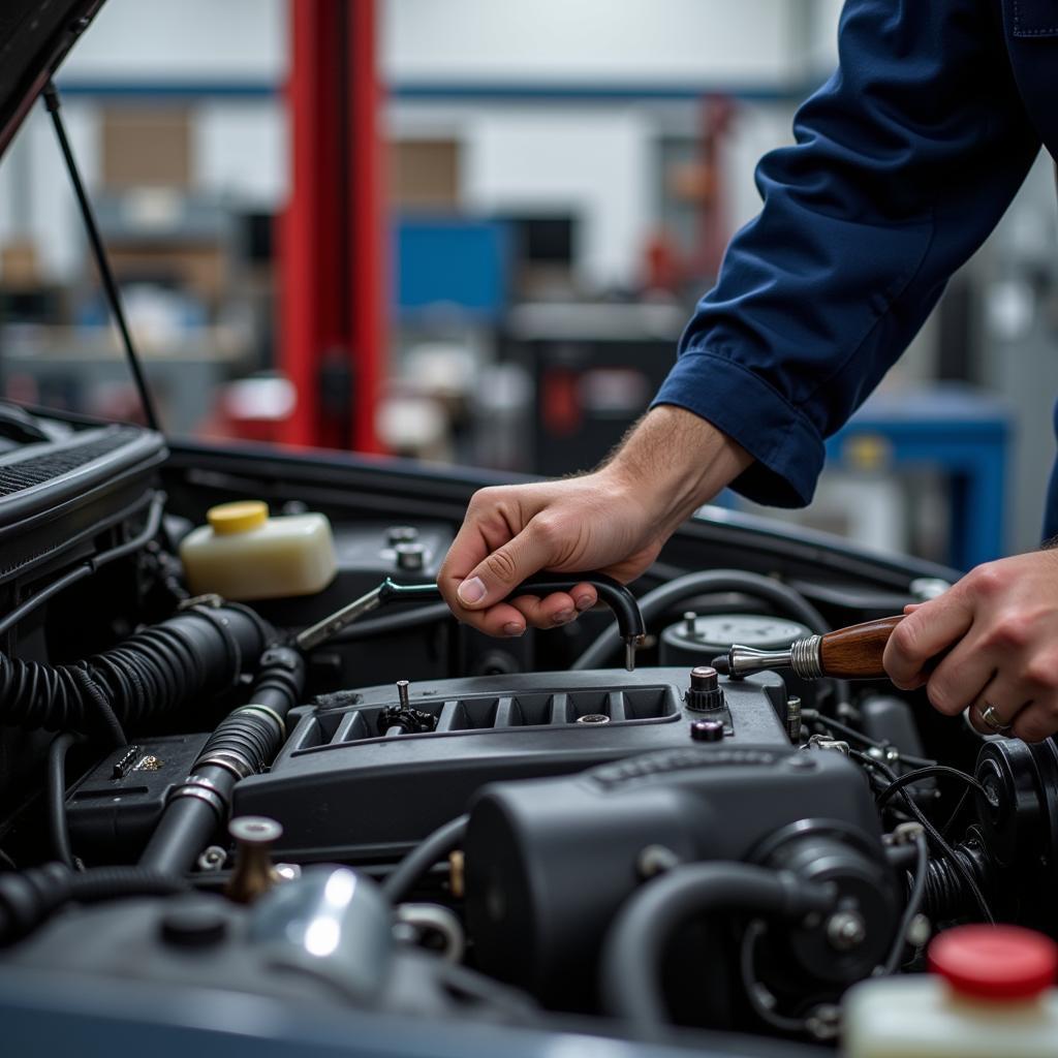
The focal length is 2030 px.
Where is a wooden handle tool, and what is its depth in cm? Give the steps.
Position in the image: (821, 653)
Edges: (717, 667), (887, 643)
Size in pixels = sqrt((887 - 717)**2 + (667 - 643)**2) = 172 px
Real size ~ 10.0 cm
Distance from the camera = focal length * real size / size in pixels = 2030 * 10.0 / 172 = 118.0 cm
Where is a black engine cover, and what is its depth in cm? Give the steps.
Position in the image: (475, 749)
Edges: (234, 808), (784, 686)
Size in pixels = sqrt((784 - 234)**2 + (808 - 686)**2) = 563 px
Real size ~ 30.4 cm
Distance from the camera = focal length * real size / size in pixels = 2030 * 30.4 / 563 = 109.6 cm
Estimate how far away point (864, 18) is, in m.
1.449
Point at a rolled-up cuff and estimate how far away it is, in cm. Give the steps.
Position in the image: (750, 426)
Edges: (682, 355), (813, 491)
Size in pixels = sqrt((813 - 682)**2 + (491 - 355)**2) = 189 px
Real size ~ 12.9 cm
Distance from the camera = focal length * real size / size in pixels = 2030 * 12.9 / 189 = 138.6 cm
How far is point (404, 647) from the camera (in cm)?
140.1
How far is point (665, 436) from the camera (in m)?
1.367
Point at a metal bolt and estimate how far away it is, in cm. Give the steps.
Position in the image: (252, 857)
Edges: (246, 902), (258, 816)
Size in pixels = sqrt((258 - 246)**2 + (902 - 816)**2) = 87 px
Real size ~ 4.2 cm
Distance from the camera = focal length * real size / size in pixels = 2030 * 4.2 / 87 = 98.0 cm
